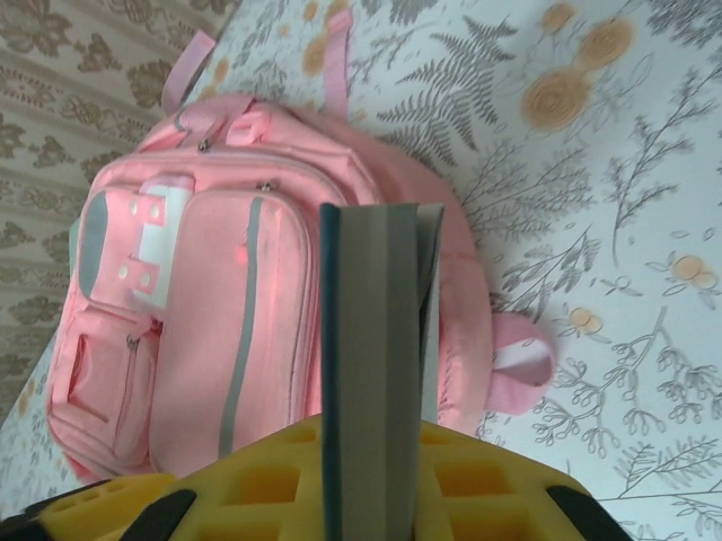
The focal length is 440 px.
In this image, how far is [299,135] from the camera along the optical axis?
31.7 cm

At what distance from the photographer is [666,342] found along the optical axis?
227mm

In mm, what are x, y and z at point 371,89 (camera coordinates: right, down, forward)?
(6, -153, 372)

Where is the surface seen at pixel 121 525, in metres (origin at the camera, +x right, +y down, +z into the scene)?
(-0.124, 0.131, 0.222)

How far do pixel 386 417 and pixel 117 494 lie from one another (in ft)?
0.770

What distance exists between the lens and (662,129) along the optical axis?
0.242m

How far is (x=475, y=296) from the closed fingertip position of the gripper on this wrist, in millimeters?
172

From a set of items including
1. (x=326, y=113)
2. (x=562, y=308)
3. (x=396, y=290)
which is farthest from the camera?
(x=326, y=113)

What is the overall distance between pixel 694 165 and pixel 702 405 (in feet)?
0.406

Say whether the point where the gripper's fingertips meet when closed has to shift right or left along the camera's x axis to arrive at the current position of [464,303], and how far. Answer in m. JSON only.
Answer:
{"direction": "right", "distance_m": 0.054}

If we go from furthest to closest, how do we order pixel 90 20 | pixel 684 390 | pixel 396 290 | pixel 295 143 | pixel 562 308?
1. pixel 90 20
2. pixel 295 143
3. pixel 562 308
4. pixel 684 390
5. pixel 396 290

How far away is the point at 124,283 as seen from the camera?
39.6 cm

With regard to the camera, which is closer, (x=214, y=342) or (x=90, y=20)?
(x=214, y=342)

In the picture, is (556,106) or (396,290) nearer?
(396,290)

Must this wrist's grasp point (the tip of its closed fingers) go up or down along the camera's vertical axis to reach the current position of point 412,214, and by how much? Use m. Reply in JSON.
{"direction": "up", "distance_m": 0.043}

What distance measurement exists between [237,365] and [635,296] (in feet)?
0.819

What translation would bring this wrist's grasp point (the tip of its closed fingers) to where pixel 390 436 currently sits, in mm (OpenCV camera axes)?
(2, -15, -38)

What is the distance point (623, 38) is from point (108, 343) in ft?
1.537

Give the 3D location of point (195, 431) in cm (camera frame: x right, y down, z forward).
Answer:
(-12.5, 11.9, 32.3)

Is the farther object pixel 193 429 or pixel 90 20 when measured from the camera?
pixel 90 20

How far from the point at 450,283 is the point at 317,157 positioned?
128mm

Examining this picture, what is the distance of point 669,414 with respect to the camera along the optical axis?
0.222 m

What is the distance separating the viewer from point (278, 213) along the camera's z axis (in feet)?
0.924

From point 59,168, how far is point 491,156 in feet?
1.825

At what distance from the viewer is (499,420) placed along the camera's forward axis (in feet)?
0.892

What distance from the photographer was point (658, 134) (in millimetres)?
243

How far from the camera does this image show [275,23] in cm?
46.5
